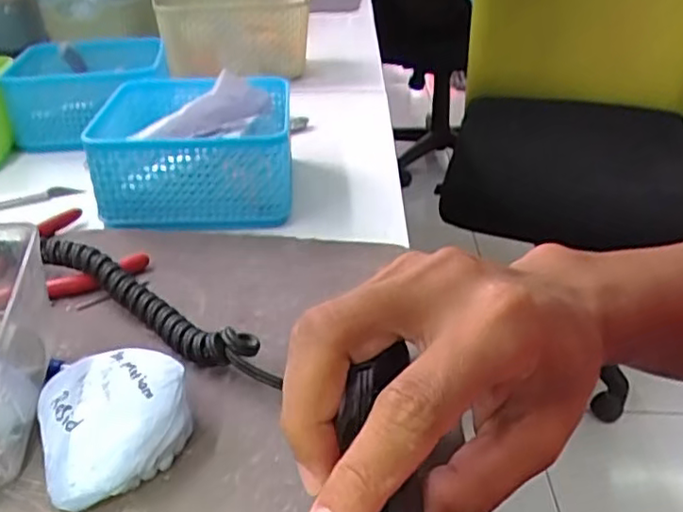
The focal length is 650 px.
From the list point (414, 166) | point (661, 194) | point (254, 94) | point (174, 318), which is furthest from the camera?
point (414, 166)

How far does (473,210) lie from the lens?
1222 mm

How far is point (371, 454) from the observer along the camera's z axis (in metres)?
0.173

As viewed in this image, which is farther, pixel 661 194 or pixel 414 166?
pixel 414 166

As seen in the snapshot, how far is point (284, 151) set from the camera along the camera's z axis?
15.63 inches

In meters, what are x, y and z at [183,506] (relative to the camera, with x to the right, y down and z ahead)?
(-0.058, 0.093, 0.237)

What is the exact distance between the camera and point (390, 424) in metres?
0.175

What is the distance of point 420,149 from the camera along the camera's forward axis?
7.329 feet

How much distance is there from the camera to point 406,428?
174 mm

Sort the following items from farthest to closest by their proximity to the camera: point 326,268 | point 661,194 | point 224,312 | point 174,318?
1. point 661,194
2. point 326,268
3. point 224,312
4. point 174,318

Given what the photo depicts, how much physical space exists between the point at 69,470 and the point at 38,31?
68.5 cm

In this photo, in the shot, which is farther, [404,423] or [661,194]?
[661,194]

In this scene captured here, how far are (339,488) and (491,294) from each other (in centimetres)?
7.2

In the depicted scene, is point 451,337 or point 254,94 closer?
point 451,337

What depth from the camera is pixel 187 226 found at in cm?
41.4

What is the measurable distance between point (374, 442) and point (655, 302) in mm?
171

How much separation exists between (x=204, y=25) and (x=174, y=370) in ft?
1.534

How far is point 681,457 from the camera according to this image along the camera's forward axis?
4.126ft

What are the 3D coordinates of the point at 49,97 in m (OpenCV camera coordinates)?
(-0.238, -0.129, 0.516)

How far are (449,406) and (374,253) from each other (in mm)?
222

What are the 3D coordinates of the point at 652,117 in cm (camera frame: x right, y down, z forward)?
(64.7, -28.9, 141.1)

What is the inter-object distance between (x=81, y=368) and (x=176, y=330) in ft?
0.186

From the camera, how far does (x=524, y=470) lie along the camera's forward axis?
212 mm
